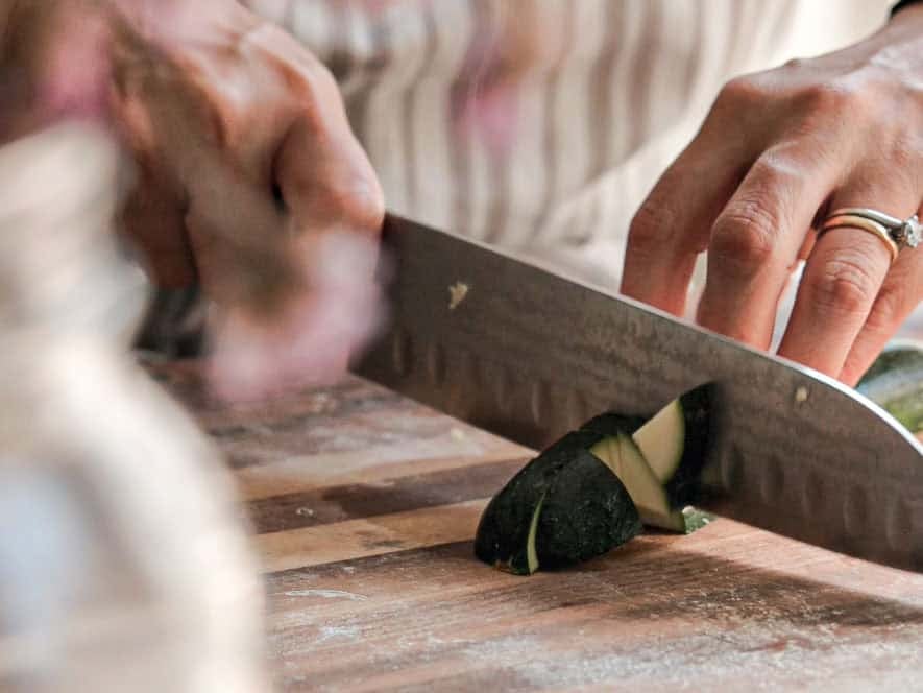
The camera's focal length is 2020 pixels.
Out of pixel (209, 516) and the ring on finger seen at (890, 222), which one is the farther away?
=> the ring on finger seen at (890, 222)
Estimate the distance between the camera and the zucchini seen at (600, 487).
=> 44.6 cm
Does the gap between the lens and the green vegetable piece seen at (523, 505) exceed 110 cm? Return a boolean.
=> false
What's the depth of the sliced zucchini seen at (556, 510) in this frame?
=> 44.2 cm
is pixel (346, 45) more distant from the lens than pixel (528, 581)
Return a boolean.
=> true
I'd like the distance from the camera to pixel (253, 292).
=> 49.3 cm
